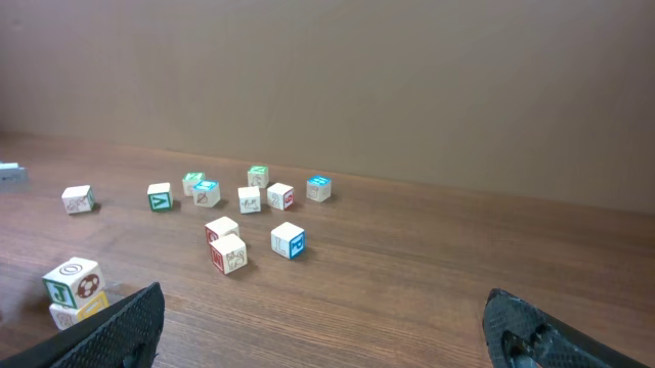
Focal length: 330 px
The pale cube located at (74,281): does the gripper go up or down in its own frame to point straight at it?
Down.
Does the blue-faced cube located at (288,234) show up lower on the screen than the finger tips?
No.
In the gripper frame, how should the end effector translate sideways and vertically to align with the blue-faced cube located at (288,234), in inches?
1.8 inches to the left; 5.9 inches down.
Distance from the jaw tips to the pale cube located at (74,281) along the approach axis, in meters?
~0.144 meters.
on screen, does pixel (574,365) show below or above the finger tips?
Below.
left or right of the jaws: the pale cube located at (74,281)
Left.
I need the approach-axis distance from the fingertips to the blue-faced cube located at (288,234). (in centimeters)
~26.5 centimeters.
